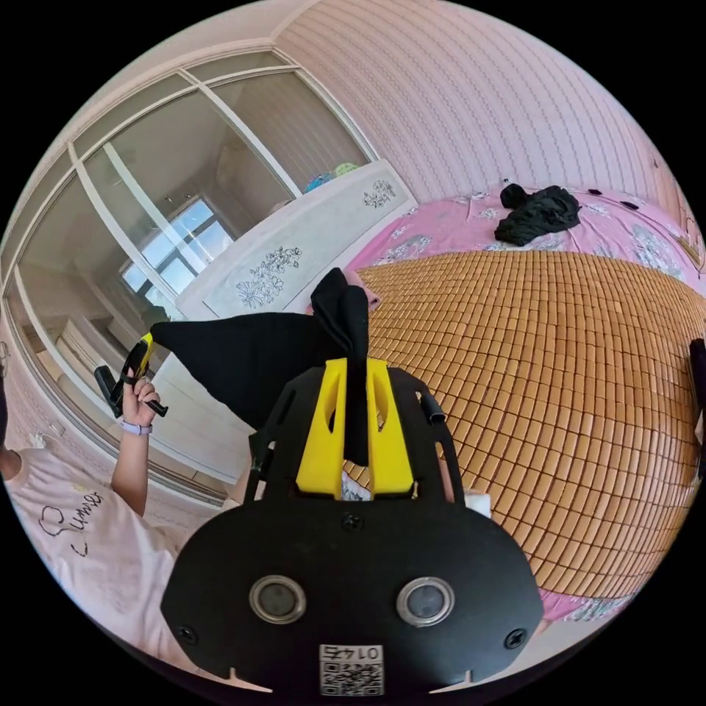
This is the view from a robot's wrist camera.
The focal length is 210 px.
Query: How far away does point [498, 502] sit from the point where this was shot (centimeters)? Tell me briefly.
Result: 20 cm.
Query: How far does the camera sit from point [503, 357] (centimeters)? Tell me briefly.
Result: Roughly 34 cm.
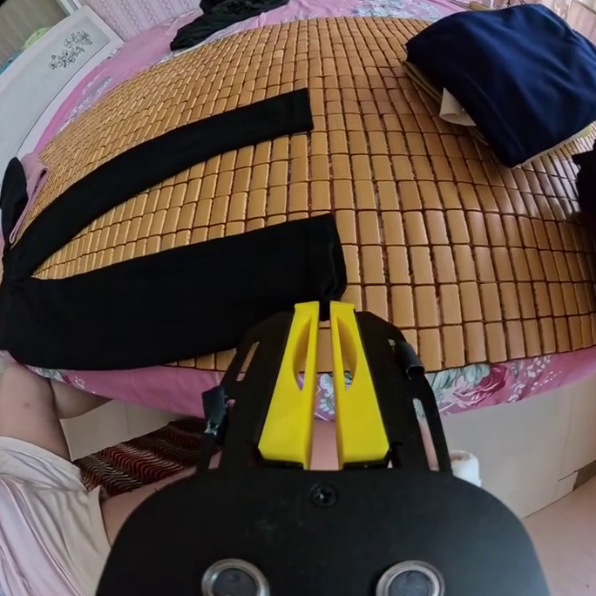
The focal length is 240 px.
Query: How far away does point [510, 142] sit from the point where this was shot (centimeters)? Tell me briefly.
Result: 15 cm.
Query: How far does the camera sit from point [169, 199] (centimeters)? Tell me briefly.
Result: Roughly 28 cm.
